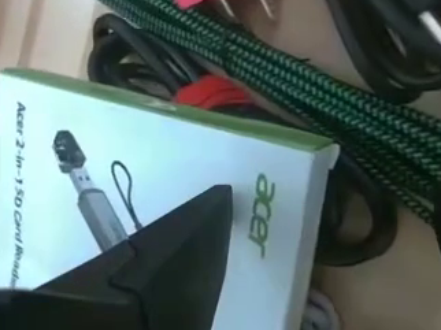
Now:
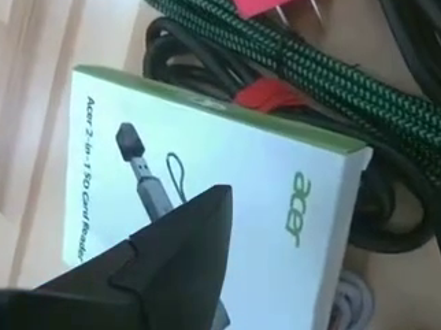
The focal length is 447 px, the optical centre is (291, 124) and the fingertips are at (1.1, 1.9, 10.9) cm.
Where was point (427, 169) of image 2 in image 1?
[382, 171]
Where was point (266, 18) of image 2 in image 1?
[212, 10]
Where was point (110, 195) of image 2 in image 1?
[46, 213]
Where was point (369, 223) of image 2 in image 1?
[328, 232]
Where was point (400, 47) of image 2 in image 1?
[341, 33]
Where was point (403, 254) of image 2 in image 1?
[358, 266]
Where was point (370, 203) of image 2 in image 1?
[328, 209]
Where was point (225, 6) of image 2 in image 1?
out of view
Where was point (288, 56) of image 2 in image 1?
[232, 51]
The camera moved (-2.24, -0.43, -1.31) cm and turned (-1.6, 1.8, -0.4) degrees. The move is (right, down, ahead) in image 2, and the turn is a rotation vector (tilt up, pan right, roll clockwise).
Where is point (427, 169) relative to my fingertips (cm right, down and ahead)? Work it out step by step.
Match in image 1: (382, 171)
Lens distortion: small
Without the rotation = (382, 171) rotated by (1.6, -1.8, 0.4) degrees = (367, 159)
Disparity in x = 367 − 427 = -60 px
Pixels from centre = 367 − 291 = 76 px
Depth = (focal length × move right − pixels from centre × move ahead) ÷ disparity = (447 × (-2.24) − 76 × (-1.31)) ÷ (-60) = (-1001.28 − (-99.56)) ÷ (-60) = -901.72 ÷ (-60) = 15.0 cm
Right of the camera = (x − centre x) × depth ÷ focal length = (427 − 291) × 15.0 ÷ 447 = 4.6 cm
Down from the camera = (y − centre y) × depth ÷ focal length = (169 − 124) × 15.0 ÷ 447 = 1.5 cm
Offset = (right, down, depth) − fingertips = (4.6, 1.5, 15.0) − (1.1, 1.9, 10.9) = (3.5, -0.4, 4.1) cm
Would the fingertips close on that exact spot? no
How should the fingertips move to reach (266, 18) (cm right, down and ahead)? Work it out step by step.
Match in image 1: (212, 10)
Lens distortion: small
Without the rotation = (212, 10) rotated by (1.6, -1.8, 0.4) degrees = (198, -5)
Disparity in x = 198 − 266 = -68 px
Pixels from centre = 198 − 291 = -93 px
Depth = (focal length × move right − pixels from centre × move ahead) ÷ disparity = (447 × (-2.24) − (-93) × (-1.31)) ÷ (-68) = (-1001.28 − 121.83) ÷ (-68) = -1123.11 ÷ (-68) = 16.5 cm
Right of the camera = (x − centre x) × depth ÷ focal length = (266 − 291) × 16.5 ÷ 447 = -0.9 cm
Down from the camera = (y − centre y) × depth ÷ focal length = (18 − 124) × 16.5 ÷ 447 = -3.9 cm
Offset = (right, down, depth) − fingertips = (-0.9, -3.9, 16.5) − (1.1, 1.9, 10.9) = (-2.0, -5.8, 5.6) cm
Would the fingertips close on that exact spot? no
